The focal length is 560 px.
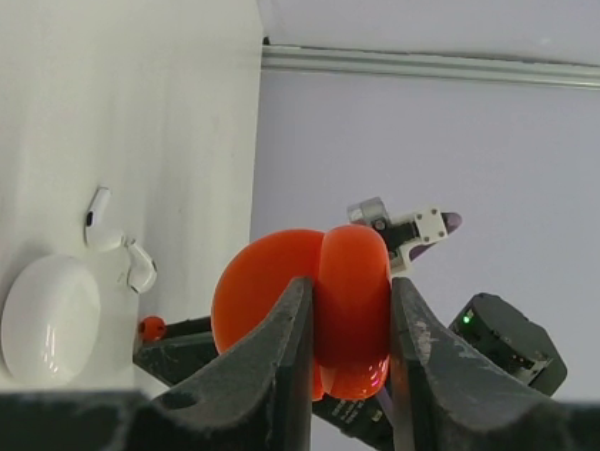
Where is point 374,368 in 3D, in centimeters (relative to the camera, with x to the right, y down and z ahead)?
(1.9, 3.6, 14.0)

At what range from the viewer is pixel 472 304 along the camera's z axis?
0.314 meters

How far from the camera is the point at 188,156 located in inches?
17.80

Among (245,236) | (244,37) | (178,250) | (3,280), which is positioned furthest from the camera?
(245,236)

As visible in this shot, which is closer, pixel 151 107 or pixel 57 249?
pixel 57 249

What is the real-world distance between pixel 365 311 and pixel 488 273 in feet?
2.570

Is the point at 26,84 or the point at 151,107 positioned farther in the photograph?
the point at 151,107

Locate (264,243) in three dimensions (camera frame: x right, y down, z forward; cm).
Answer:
(-1.0, 0.5, 16.2)

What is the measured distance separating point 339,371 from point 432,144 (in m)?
0.794

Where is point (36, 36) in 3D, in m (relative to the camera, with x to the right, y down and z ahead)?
(-0.099, -0.071, 0.218)

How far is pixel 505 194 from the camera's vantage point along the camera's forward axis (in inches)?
34.51

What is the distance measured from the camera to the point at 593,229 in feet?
2.841

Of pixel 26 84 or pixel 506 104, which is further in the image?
pixel 506 104

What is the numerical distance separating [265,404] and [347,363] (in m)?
0.070

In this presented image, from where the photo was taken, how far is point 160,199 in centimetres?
38.3

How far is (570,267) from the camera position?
86.2 cm

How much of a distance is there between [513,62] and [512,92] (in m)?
0.048

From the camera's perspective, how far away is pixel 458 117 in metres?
0.891

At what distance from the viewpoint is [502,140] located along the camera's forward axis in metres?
0.884

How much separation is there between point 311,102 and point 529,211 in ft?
1.308

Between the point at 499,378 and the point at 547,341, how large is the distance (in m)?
0.265

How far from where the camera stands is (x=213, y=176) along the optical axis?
54.3cm

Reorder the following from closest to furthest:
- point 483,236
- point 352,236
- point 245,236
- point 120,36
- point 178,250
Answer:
point 352,236, point 120,36, point 178,250, point 245,236, point 483,236
